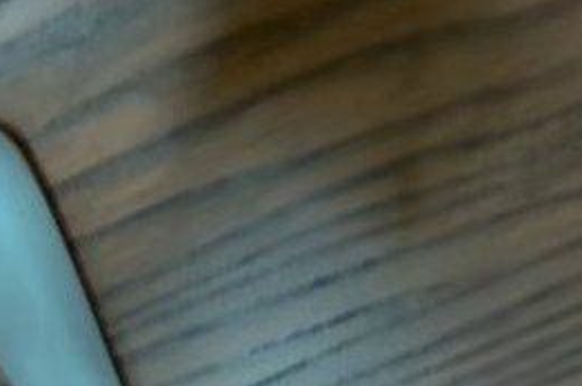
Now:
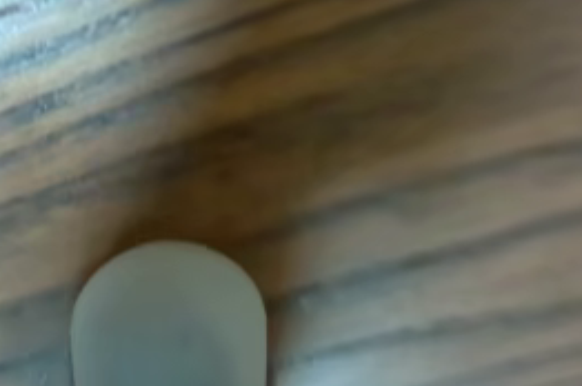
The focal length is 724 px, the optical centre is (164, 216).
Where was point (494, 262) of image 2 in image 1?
[235, 125]
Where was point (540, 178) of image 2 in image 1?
[248, 53]
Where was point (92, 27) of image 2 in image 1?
out of view
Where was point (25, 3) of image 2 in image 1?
out of view
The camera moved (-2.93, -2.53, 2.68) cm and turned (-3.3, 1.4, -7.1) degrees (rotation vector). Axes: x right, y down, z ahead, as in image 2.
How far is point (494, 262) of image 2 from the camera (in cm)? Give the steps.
In image 1: (235, 125)
Lens distortion: small
With the camera's turn undone = (235, 125) rotated by (3.3, -1.4, 7.1) degrees = (231, 91)
Parallax in x = 231 - 494 = -263 px
Pixels from centre = 231 - 164 = 67 px
Depth = (focal length * move right - pixels from centre * move ahead) / parallax = (724 * (-2.93) - 67 * 2.68) / (-263) = (-2121.32 - 179.56) / (-263) = -2300.88 / (-263) = 8.7 cm
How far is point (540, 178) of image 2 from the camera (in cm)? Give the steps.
In image 1: (248, 53)
Lens distortion: small
With the camera's turn undone = (248, 53) rotated by (3.3, -1.4, 7.1) degrees = (254, 20)
Parallax in x = 254 - 540 = -286 px
Pixels from centre = 254 - 164 = 90 px
Depth = (focal length * move right - pixels from centre * move ahead) / parallax = (724 * (-2.93) - 90 * 2.68) / (-286) = (-2121.32 - 241.2) / (-286) = -2362.52 / (-286) = 8.3 cm
